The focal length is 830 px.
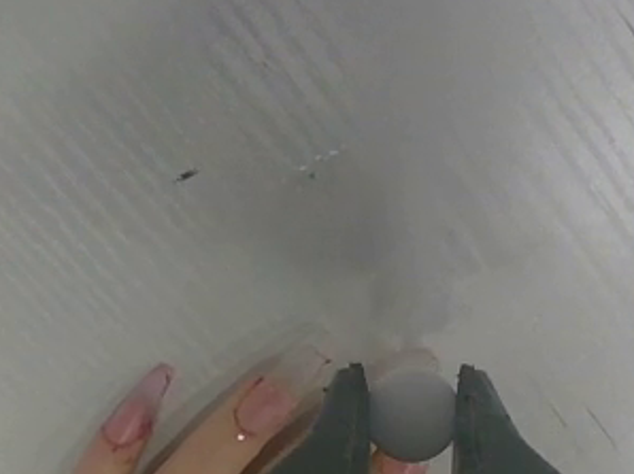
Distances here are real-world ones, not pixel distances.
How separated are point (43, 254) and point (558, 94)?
0.359ft

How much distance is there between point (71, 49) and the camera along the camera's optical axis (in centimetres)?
16.3

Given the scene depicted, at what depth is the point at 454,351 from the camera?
17.7 centimetres

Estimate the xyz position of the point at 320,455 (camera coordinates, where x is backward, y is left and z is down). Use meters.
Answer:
(-0.100, -0.001, 0.027)

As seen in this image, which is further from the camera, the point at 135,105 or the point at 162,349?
the point at 162,349

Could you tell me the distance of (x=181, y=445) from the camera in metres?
0.185

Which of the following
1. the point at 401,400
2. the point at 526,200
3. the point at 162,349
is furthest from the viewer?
the point at 162,349

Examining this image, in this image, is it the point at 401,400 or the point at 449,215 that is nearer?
the point at 401,400

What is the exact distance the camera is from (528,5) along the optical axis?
14.8cm

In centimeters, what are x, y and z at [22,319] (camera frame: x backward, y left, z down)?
(-18.8, 6.3, 1.8)

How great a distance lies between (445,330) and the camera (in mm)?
175

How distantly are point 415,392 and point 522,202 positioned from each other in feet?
0.159

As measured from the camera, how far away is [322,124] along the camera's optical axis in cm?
16.2

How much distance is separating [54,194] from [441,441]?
9.3 centimetres

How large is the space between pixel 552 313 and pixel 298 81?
0.070m

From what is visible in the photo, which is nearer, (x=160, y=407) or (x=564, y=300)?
(x=564, y=300)

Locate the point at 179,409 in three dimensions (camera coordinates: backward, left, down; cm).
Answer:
(-19.0, 3.0, 3.9)

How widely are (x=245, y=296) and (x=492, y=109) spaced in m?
0.064

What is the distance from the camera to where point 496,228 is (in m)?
0.165

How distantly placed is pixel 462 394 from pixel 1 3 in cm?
11.0

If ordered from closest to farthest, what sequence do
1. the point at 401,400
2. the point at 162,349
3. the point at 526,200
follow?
the point at 401,400 < the point at 526,200 < the point at 162,349

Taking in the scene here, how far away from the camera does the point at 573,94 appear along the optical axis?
0.500 feet

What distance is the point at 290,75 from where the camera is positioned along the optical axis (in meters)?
0.159
